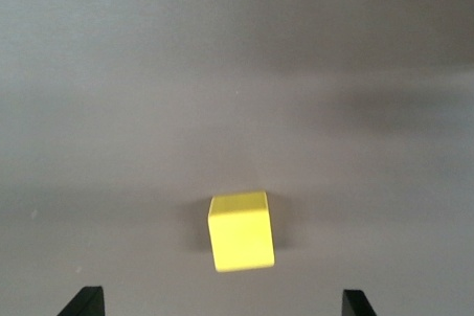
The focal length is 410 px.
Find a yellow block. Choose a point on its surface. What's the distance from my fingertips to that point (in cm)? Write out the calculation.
Where the fingertips would meet: pixel (227, 299), depth ≈ 16.4 cm
Yellow block: pixel (241, 229), depth ≈ 33.0 cm
Forward = object depth − fingertip depth = 33.0 − 16.4 = 16.6 cm
Right of the fingertips ≈ 0.1 cm
Down from the fingertips ≈ 0.3 cm
Straight-line distance = √(forward² + right² + down²) = √(16.6² + 0.1² + 0.3²) = 16.6 cm
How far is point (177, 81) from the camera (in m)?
0.349
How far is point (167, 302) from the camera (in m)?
0.400
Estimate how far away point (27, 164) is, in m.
0.364
